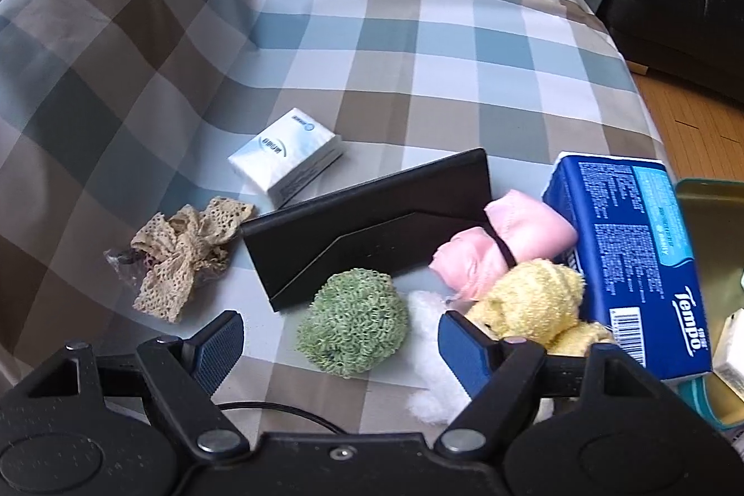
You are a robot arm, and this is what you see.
To set a block down between the white tissue packet seen at 294,149 and the pink roll in the image, which side of the white tissue packet seen at 294,149 should it go on, right or left? Answer: Right
Reading the picture upward from its lower edge, which comes last, the white tissue packet seen at 294,149 or the pink roll? Answer: The white tissue packet
If the hand sits mid-frame, which side of it, left or right, has less room to spare because of the checked cloth seen at 103,99? Answer: Left
If a banner gradually covered the image from the bottom up, which of the white tissue packet seen at 294,149 or the green knitted ball would be hidden first? Answer: The green knitted ball
To push the white tissue packet seen at 294,149 away from the pink roll, which side of the white tissue packet seen at 294,149 does my hand go on, left or right, from the camera's view? Answer: Right
